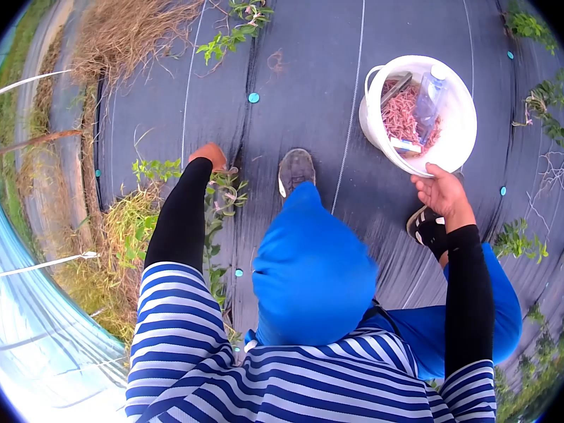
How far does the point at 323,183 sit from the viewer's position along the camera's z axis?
2.056 ft

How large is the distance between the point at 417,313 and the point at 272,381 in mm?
358

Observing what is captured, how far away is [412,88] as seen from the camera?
0.410 meters

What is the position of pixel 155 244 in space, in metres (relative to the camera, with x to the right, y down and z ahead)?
(-0.182, 0.047, 0.271)

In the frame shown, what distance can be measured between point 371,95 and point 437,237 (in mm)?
405

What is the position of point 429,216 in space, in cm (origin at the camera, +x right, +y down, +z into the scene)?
(41.7, 1.3, 51.0)

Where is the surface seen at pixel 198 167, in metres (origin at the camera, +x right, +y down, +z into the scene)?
(-0.164, -0.087, 0.397)

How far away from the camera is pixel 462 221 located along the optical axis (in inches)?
11.07

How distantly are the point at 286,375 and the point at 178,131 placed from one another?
2.191 ft

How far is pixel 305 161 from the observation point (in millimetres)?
571

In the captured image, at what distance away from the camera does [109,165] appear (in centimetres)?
66.3

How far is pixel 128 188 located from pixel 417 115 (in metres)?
0.947

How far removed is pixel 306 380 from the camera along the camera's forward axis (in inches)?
6.43

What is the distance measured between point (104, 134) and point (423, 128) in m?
1.108

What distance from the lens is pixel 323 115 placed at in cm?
56.1

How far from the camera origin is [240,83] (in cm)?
53.2

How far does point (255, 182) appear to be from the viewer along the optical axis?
0.631 meters

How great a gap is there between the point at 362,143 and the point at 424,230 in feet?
1.013
